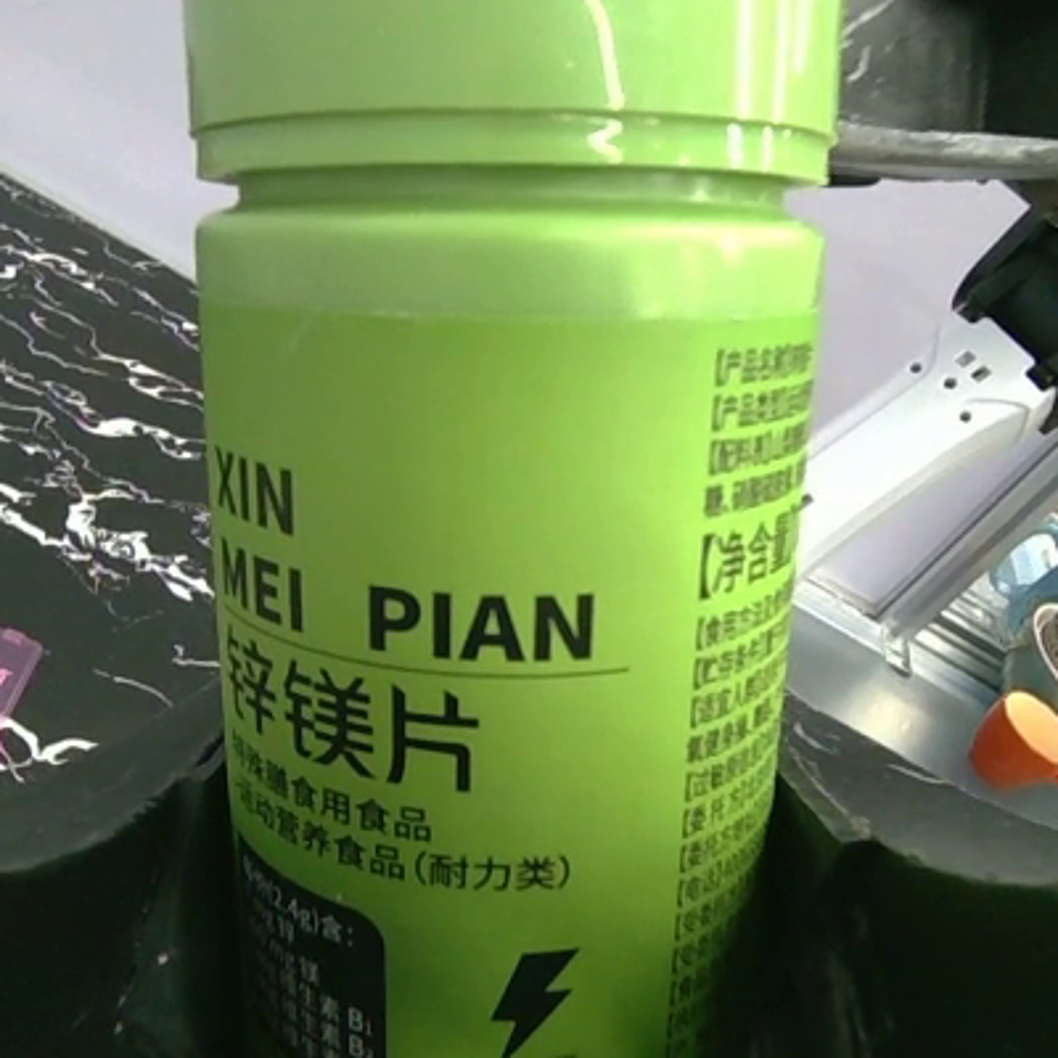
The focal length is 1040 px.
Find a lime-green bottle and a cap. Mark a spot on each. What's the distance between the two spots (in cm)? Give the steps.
Lime-green bottle: pixel (514, 107), depth ≈ 6.2 cm
Cap: pixel (390, 14), depth ≈ 6.2 cm
Gap in the image plane ≈ 0.9 cm
Depth gap = 6.2 − 6.2 = 0.0 cm
Distance = √(gap in the image plane² + depth gap²) = √(0.9² + 0.0²) = 0.9 cm
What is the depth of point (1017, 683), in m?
0.81
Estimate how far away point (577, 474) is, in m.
0.07
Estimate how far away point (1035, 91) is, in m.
0.14
